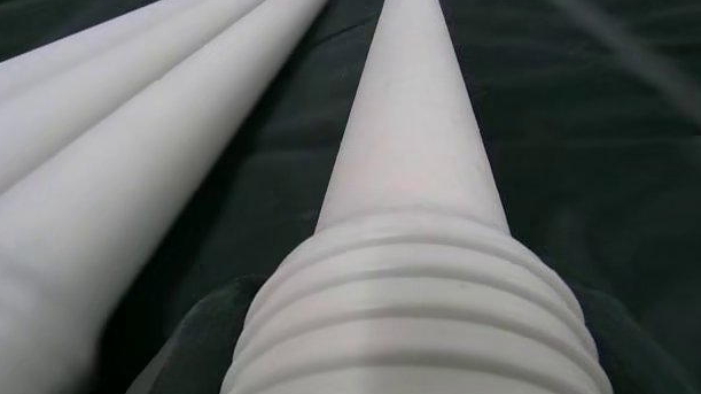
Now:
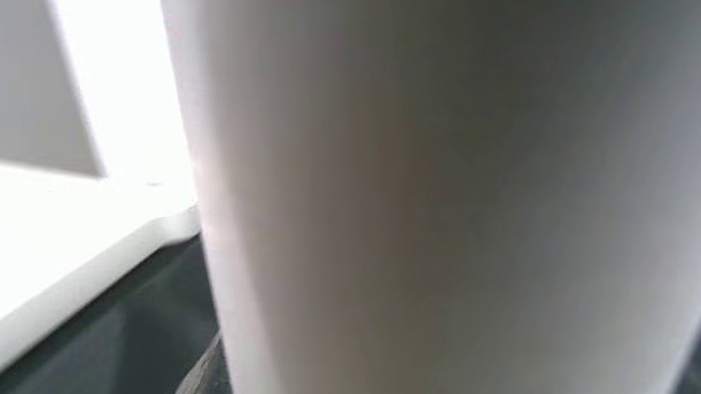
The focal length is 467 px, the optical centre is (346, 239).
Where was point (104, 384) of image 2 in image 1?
out of view
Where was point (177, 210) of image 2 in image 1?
out of view
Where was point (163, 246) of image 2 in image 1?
out of view
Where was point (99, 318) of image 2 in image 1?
out of view
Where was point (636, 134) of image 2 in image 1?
out of view
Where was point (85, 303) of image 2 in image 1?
out of view
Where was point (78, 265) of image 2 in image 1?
out of view
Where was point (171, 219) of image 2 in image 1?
out of view
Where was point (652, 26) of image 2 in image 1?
out of view
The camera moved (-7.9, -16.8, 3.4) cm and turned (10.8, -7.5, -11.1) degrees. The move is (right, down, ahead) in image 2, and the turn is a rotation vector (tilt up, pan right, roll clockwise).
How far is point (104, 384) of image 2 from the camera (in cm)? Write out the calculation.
Same point in image 1: out of view, so can't triangulate
Depth by eye ≈ 26.1 cm
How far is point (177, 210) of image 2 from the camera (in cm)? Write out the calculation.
Same point in image 1: out of view, so can't triangulate
Depth by eye ≈ 42.0 cm
